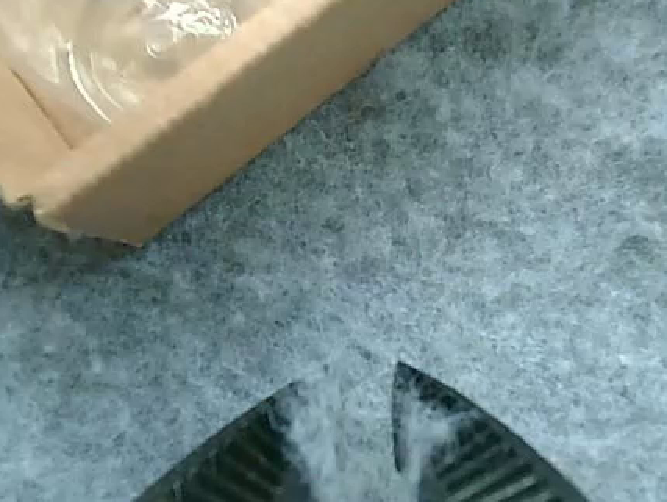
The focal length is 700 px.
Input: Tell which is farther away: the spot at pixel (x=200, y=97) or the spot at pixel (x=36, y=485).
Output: The spot at pixel (x=36, y=485).
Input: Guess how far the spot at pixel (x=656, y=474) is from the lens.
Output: ~12.6 cm.
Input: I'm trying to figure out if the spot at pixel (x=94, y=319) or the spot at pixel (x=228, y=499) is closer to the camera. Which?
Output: The spot at pixel (x=228, y=499).
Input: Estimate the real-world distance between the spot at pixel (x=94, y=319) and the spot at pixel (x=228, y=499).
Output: ~5.4 cm.
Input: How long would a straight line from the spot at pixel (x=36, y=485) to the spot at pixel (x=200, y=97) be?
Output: ~8.5 cm.
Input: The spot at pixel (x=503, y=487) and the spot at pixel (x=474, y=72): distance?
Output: ~7.8 cm.
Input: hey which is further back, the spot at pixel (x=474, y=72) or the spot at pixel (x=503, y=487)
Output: The spot at pixel (x=474, y=72).
